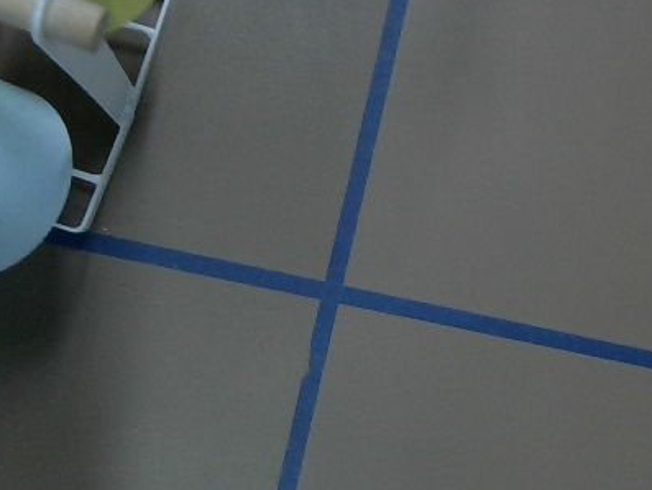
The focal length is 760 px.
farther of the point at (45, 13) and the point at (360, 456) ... the point at (360, 456)
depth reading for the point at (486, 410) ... 410 mm
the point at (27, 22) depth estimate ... 213 mm
